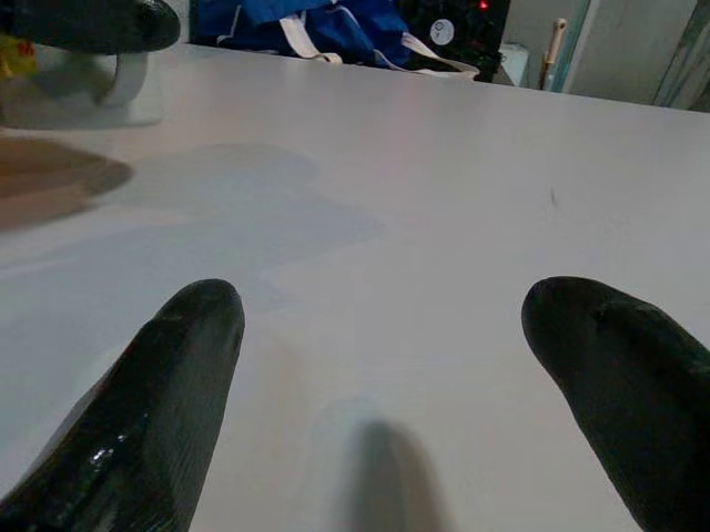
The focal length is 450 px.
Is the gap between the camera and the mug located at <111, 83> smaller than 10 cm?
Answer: No
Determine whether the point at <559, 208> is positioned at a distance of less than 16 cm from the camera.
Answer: No
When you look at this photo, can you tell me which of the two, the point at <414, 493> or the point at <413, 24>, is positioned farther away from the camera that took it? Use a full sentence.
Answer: Depth comparison of the point at <414, 493> and the point at <413, 24>: the farther is the point at <413, 24>.
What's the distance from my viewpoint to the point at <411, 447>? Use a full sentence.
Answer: From the viewpoint of this photo, the point at <411, 447> is 12.4 cm away.
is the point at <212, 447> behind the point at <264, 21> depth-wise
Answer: No
